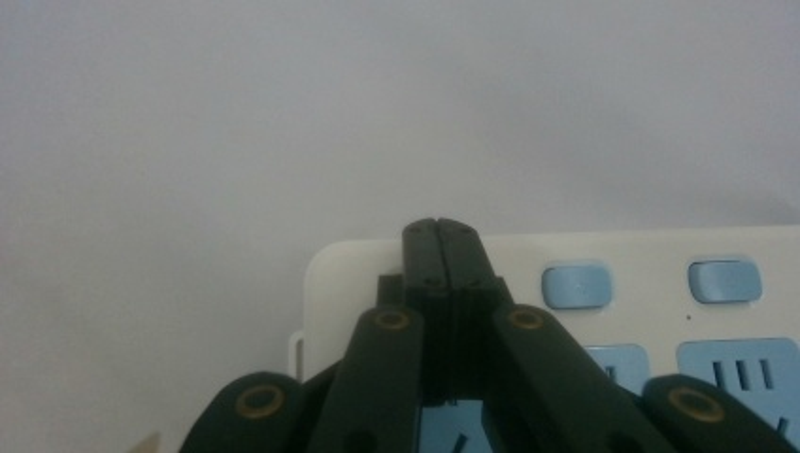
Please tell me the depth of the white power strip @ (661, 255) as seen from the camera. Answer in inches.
4.6 in
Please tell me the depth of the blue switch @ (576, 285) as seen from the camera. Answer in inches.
4.4 in
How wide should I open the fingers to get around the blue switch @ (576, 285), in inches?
0.5 in
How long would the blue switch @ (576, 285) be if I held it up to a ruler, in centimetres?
1.9 cm
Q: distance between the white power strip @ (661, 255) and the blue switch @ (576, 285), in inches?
1.1 in
